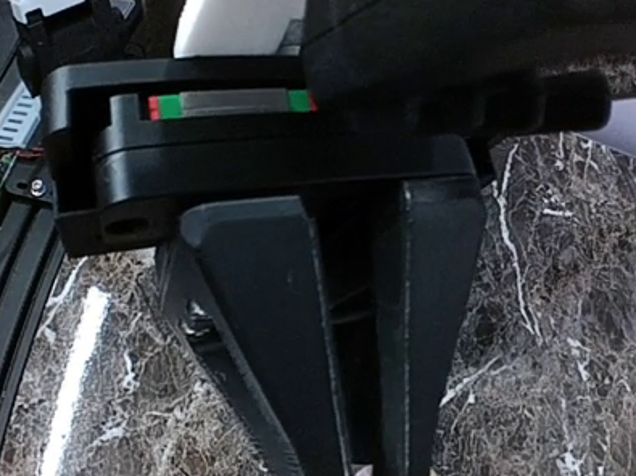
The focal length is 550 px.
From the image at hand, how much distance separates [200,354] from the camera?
127mm

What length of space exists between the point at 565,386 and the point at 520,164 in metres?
0.248

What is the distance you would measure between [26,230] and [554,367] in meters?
0.486

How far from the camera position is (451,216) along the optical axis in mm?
100

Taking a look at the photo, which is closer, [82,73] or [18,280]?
[82,73]

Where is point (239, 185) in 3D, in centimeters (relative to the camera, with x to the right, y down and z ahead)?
(-1.3, -0.8, 8.7)

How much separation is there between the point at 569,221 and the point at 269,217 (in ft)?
1.767

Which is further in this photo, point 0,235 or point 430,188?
point 0,235

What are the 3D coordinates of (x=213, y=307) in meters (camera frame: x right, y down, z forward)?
(-0.017, 0.011, 0.088)

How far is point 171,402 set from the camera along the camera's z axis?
389 millimetres

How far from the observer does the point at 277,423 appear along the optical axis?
0.091 meters

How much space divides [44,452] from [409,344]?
0.362 meters

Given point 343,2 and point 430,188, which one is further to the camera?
point 430,188

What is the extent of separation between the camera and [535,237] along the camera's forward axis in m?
0.528

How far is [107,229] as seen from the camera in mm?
89

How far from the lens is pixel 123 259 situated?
437 mm

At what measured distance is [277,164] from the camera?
9.0 cm

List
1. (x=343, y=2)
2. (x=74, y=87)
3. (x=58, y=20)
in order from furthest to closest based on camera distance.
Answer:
(x=58, y=20), (x=74, y=87), (x=343, y=2)

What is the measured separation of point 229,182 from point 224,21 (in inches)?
1.07

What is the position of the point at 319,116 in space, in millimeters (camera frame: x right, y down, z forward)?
(0, -21, 94)

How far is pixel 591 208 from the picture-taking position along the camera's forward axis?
566mm

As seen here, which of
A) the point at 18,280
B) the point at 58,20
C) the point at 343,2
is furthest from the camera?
the point at 18,280

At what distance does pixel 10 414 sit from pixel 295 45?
1.267 ft
